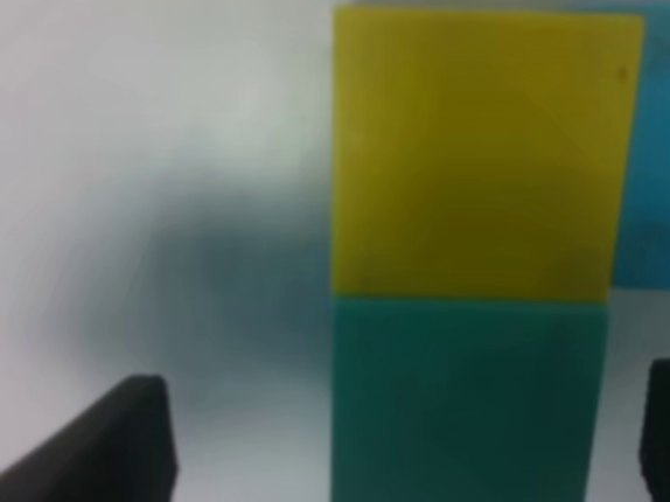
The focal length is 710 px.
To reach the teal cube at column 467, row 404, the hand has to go right.
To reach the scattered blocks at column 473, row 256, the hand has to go right.
